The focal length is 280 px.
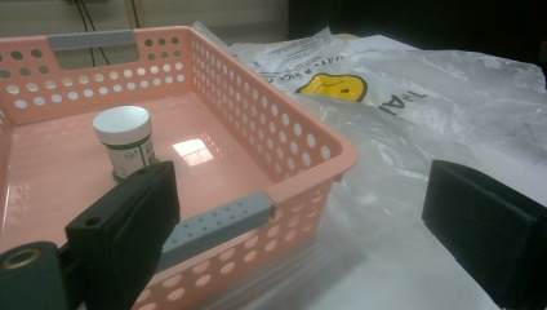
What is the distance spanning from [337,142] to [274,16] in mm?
1857

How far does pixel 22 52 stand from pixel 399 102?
430mm

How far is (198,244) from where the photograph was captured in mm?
111

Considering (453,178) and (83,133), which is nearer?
(453,178)

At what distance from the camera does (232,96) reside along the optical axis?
27.4cm

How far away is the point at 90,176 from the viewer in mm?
243

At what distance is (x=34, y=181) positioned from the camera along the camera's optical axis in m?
0.23

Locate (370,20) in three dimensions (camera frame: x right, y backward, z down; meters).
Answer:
(0.438, -1.256, -0.609)

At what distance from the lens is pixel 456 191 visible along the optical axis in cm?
7.8

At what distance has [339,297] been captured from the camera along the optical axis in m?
0.18

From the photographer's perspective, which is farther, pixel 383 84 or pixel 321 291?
pixel 383 84

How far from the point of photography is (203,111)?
33.6cm

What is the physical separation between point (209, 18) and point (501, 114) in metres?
1.51

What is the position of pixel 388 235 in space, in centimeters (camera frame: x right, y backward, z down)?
(9.0, -21.7, 6.3)

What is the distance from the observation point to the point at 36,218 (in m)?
0.21

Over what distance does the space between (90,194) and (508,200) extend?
0.26 m

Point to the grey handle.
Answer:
(214, 224)

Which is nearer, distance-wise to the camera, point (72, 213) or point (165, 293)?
point (165, 293)
